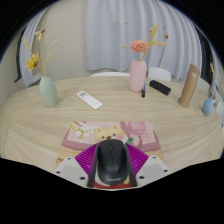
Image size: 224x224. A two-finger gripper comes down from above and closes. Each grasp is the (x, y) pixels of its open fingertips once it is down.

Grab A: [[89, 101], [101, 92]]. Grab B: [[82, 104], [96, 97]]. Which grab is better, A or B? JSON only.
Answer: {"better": "B", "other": "finger_hits_object"}

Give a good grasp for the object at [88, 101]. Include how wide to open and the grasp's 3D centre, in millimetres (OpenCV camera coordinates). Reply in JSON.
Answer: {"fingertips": [[81, 104], [94, 95]], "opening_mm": 77, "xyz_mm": [-95, -48, 337]}

